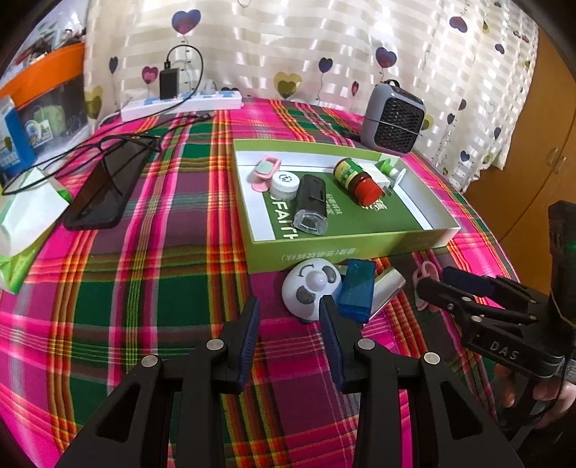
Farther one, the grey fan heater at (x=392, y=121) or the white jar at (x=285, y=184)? grey fan heater
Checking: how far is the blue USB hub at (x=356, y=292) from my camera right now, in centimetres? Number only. 13.8
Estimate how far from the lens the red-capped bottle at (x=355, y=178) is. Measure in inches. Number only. 8.9
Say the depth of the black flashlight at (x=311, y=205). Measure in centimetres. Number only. 18.3
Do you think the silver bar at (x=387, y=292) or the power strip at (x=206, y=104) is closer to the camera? silver bar
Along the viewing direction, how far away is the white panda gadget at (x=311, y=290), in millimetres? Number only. 138
